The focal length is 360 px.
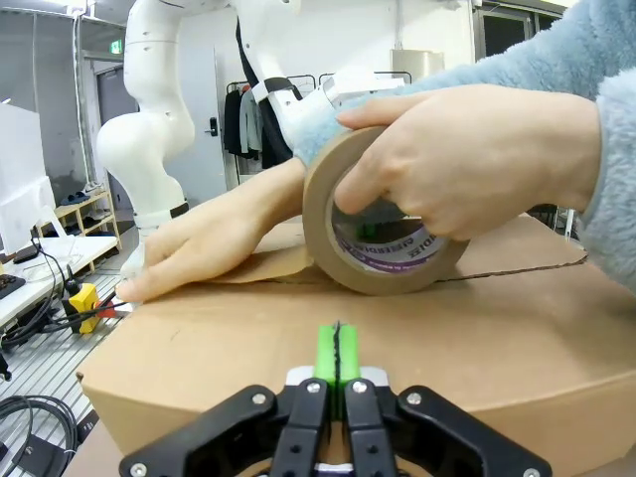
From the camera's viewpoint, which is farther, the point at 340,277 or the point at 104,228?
the point at 104,228

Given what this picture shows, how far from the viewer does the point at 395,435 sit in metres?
0.099

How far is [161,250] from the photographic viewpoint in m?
0.242

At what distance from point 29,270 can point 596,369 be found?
3.703 feet

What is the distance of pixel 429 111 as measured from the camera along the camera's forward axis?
0.157 metres

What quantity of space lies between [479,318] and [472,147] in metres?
0.097

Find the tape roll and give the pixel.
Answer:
(382, 253)

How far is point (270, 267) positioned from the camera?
24.9 cm

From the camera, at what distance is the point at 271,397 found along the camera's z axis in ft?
0.338

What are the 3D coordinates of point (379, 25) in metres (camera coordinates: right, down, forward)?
(0.672, -2.485, 3.369)

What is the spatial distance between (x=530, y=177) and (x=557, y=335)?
8.9 centimetres

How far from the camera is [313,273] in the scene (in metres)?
0.253

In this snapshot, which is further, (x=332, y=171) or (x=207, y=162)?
(x=207, y=162)

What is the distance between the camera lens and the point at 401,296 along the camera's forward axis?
21.8 centimetres

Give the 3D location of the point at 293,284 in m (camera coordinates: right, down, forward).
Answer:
(-0.017, 0.025, 0.243)

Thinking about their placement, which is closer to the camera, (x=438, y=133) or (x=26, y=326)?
(x=438, y=133)

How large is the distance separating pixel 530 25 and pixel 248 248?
4770 mm

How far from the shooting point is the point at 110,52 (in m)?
3.174
